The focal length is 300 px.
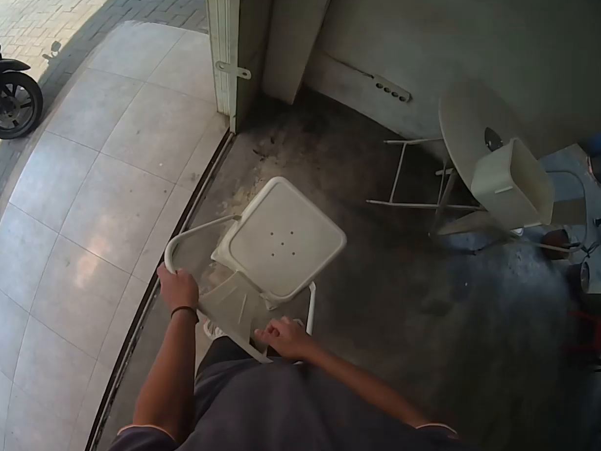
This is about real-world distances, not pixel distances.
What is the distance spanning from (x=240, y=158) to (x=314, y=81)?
61.8cm

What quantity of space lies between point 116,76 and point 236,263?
145.5 cm

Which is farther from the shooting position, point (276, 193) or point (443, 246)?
point (443, 246)

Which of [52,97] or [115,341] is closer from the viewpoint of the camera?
[115,341]

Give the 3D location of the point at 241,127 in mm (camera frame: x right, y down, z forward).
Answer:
(-288, -511, 1499)

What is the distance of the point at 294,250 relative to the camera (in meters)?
1.045

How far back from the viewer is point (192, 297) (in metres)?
0.532

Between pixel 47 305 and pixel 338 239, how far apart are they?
1500 millimetres

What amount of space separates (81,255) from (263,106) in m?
1.240

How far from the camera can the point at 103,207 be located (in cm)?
131.6

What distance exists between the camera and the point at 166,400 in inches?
14.06

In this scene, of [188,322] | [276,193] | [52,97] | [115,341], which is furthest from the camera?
[52,97]

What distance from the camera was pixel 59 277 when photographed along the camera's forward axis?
1.200 metres

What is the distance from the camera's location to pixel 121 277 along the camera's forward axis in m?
1.280

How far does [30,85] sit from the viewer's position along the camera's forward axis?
1.158 m

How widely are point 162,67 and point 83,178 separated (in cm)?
80.9

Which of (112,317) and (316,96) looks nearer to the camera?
(112,317)

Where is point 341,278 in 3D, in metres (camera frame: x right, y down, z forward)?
(0.223, 0.279, 1.603)

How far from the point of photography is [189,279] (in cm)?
53.6

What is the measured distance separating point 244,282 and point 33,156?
1554mm

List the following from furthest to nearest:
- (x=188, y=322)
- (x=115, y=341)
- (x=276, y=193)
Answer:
1. (x=115, y=341)
2. (x=276, y=193)
3. (x=188, y=322)

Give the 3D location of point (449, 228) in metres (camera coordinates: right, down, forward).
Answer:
(0.832, -0.001, 1.541)

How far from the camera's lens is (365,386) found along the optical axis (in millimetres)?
419
